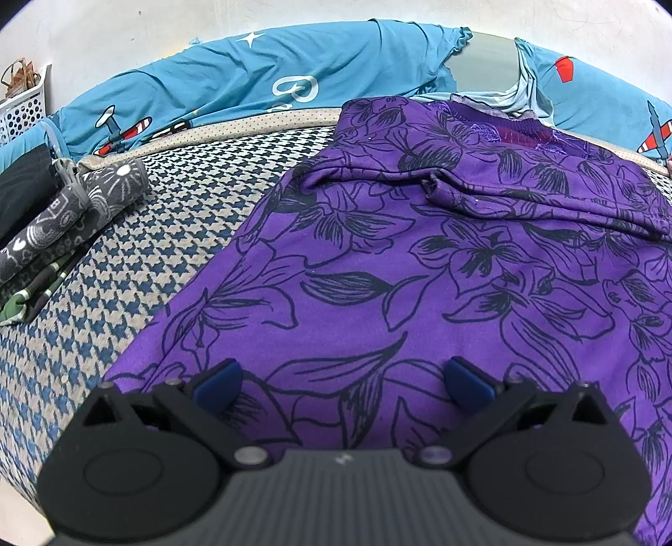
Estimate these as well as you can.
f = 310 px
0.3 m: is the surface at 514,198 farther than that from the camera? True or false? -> False.
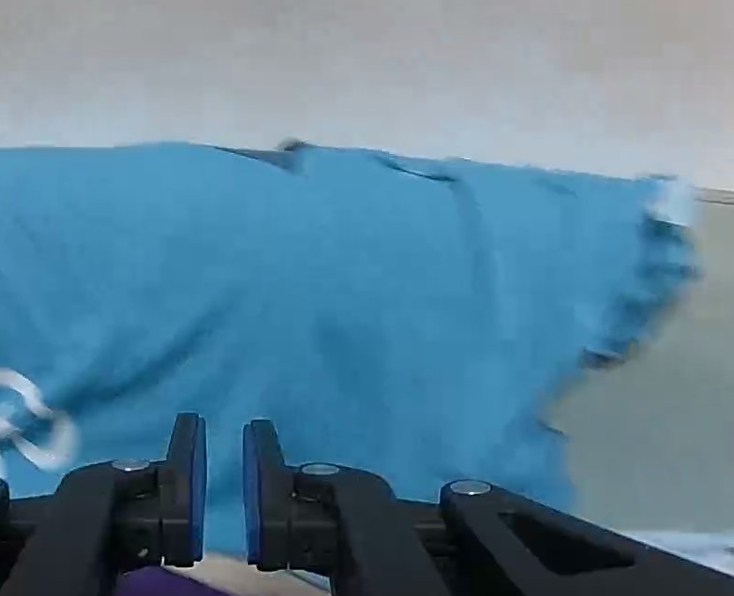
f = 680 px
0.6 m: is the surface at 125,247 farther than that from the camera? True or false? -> False.
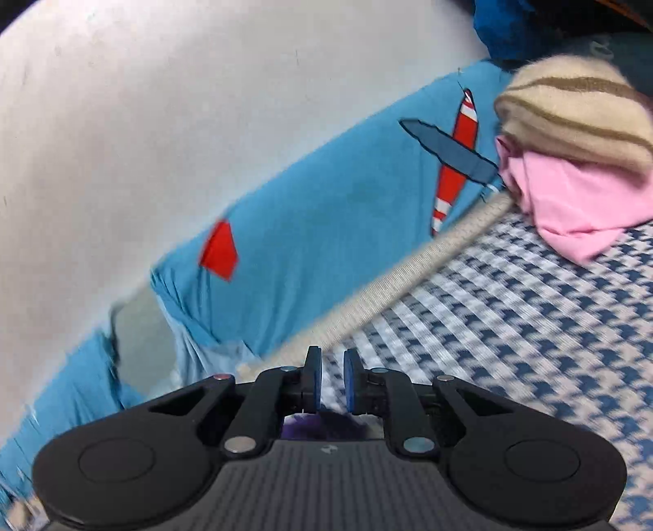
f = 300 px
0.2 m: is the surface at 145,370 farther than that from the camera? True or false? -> True.
